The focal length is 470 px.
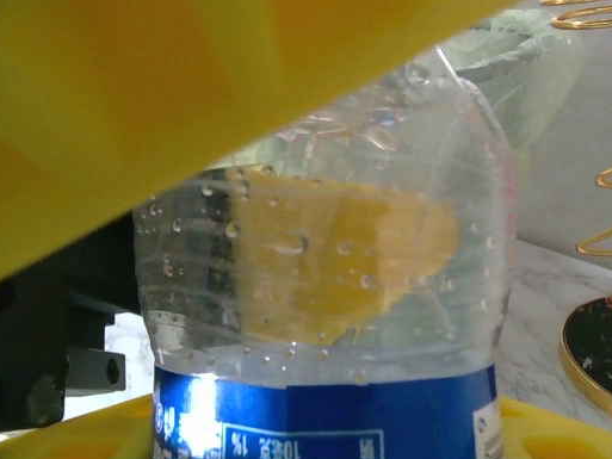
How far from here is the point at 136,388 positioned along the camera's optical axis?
1.554ft

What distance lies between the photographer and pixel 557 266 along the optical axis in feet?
1.787

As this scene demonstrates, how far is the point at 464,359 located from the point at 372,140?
3.2 cm

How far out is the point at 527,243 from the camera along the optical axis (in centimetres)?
59.4

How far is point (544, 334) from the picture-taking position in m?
0.456

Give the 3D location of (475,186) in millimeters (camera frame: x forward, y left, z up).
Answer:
(67, -24, 6)

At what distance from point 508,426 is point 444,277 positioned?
0.029 m

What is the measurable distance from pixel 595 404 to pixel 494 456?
40.2 cm

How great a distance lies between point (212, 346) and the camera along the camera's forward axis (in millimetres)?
62

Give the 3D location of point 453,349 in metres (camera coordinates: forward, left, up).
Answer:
(0.063, -0.020, -0.016)

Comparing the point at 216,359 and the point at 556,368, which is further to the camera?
the point at 556,368

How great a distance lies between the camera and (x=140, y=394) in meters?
0.467

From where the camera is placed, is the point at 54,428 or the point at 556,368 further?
the point at 556,368

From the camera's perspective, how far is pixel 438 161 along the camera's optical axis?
65 mm

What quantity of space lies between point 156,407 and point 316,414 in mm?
25

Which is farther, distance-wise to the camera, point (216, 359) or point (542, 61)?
point (542, 61)

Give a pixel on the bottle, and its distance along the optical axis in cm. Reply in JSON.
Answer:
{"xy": [329, 441], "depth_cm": 5.6}

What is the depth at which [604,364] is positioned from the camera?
15.36 inches
